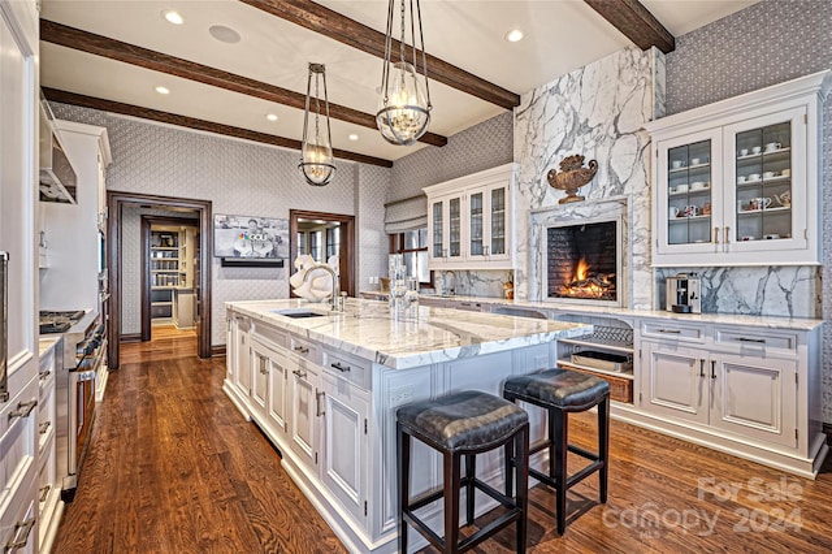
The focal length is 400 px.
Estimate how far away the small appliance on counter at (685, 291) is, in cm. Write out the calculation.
Opposite edges: (683, 273), (683, 313)
Real size ≈ 30.9 cm
Apparent size = 313 − 273 = 40 px
Distance = focal length × real size / apparent size = 400 × 30.9 / 40 = 309.0 cm
